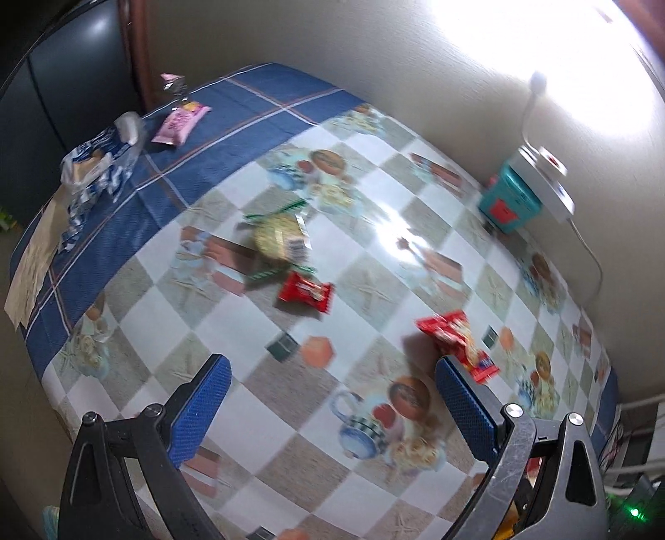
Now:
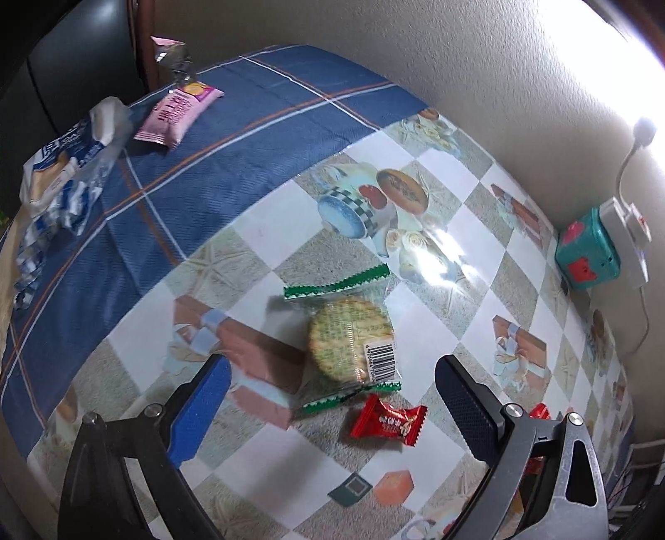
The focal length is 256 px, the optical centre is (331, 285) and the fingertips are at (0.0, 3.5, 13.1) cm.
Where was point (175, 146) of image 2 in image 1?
[180, 145]
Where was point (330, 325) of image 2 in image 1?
[266, 229]
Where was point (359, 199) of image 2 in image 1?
[295, 168]
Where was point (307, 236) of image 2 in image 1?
[260, 190]
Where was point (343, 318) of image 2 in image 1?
[274, 225]
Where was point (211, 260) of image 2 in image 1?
[204, 207]
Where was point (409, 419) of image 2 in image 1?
[318, 287]
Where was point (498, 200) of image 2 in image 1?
[415, 164]
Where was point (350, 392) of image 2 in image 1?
[280, 269]
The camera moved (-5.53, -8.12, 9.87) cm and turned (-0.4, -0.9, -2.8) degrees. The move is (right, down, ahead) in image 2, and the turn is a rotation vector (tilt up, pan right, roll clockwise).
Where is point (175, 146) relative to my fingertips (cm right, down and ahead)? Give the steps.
Match in image 1: (180, 145)
Lens distortion: too large to triangulate
Estimated depth ≈ 17.3 cm
Right of the camera ≈ -14.1 cm
Down from the camera ≈ -12.5 cm
From the fingertips = (right, down, depth) − fingertips = (-14.1, -12.5, 17.3) − (0.0, 3.5, 13.1) = (-14.1, -16.0, 4.2) cm
If I closed now, would that point be between the fingertips? no
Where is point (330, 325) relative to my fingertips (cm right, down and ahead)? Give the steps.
Match in image 1: (266, 229)
Lens distortion: small
Without the rotation = (266, 229) rotated by (0.4, 0.9, 2.8) degrees = (273, 224)
Parallax in y = 224 − 325 = -101 px
Pixels from centre = 224 − 285 = -61 px
Depth = (focal length × move down − pixels from centre × move ahead) ÷ parallax = (256 × (-8.12) − (-61) × 9.87) ÷ (-101) = (-2078.72 − (-602.07)) ÷ (-101) = -1476.65 ÷ (-101) = 14.6 cm
Right of the camera = (x − centre x) × depth ÷ focal length = (330 − 331) × 14.6 ÷ 256 = -0.1 cm
Down from the camera = (y − centre y) × depth ÷ focal length = (325 − 285) × 14.6 ÷ 256 = 2.3 cm
From the fingertips = (right, down, depth) − fingertips = (-0.1, 2.3, 14.6) − (0.0, 3.5, 13.1) = (-0.1, -1.2, 1.5) cm
If I closed now, would that point be between the fingertips? no
